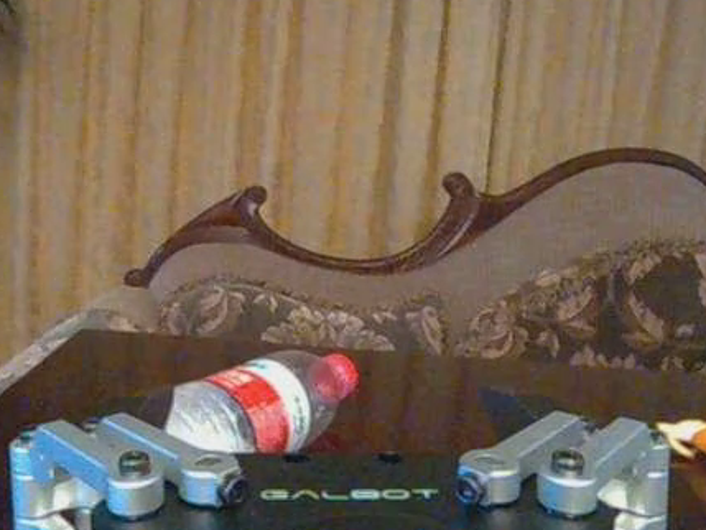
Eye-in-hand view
[request] Depth to pixel (384, 303), please.
[a] 0.49 meters
[b] 1.67 meters
[c] 0.90 meters
[d] 0.26 meters
[reply] [b]
[request] How far does pixel (275, 417) lie from the point of view of this shot?
[a] 0.19 meters
[b] 0.36 meters
[reply] [b]
[request] How far is pixel (588, 333) from me, looking through this camera?
[a] 0.40 meters
[b] 0.80 meters
[c] 1.58 meters
[reply] [c]
[request] distance from camera to pixel (167, 9)?
[a] 1.14 meters
[b] 2.13 meters
[reply] [b]
